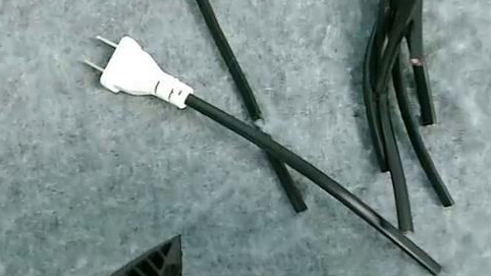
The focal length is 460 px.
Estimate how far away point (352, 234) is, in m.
0.193
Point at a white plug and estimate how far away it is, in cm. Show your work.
Location: (131, 72)
Opposite edges: (129, 94), (150, 55)
Size in the image = √((150 − 129)² + (94 − 55)²) = 44 px
True size ≈ 1.9 cm
Depth = focal length × true size / size in the image = 460 × 1.9 / 44 = 19.9 cm
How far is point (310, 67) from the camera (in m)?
0.201
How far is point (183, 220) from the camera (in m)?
0.202
